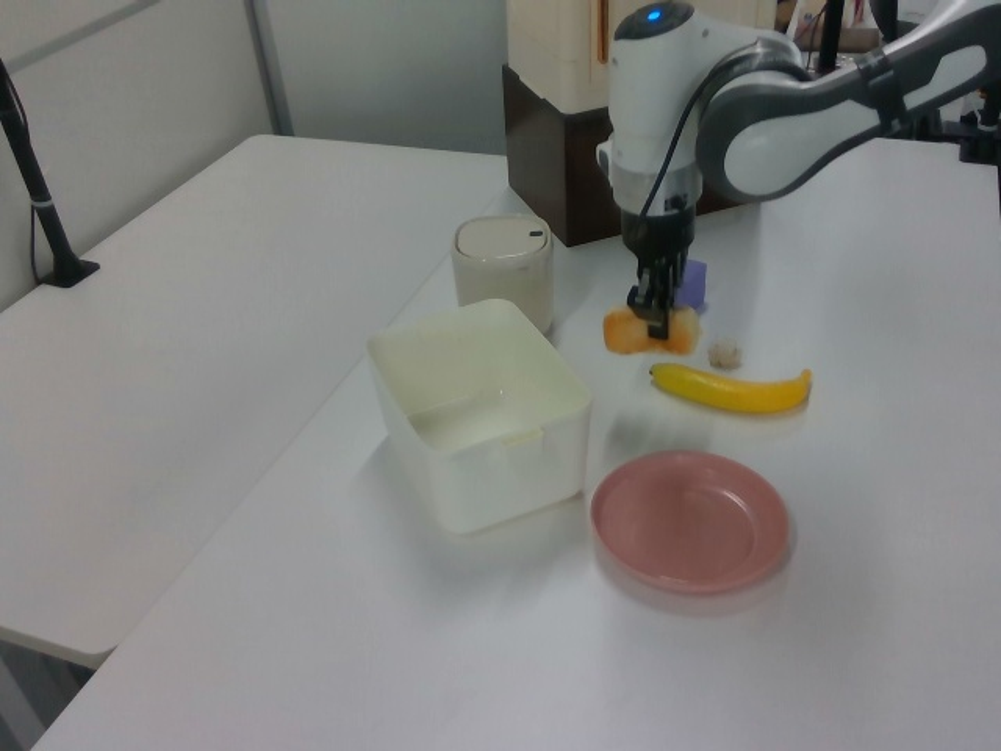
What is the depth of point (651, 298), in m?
0.979
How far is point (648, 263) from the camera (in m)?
0.976
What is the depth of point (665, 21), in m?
0.824
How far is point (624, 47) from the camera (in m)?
0.831
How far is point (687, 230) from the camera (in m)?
0.958
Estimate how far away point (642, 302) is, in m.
0.982
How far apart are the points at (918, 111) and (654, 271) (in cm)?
29.8
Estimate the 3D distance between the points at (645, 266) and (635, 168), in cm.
12.1
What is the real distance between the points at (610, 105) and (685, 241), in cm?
16.6
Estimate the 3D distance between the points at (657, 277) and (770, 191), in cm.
20.5
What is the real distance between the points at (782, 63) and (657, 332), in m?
0.334
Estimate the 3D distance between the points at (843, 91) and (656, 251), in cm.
26.0
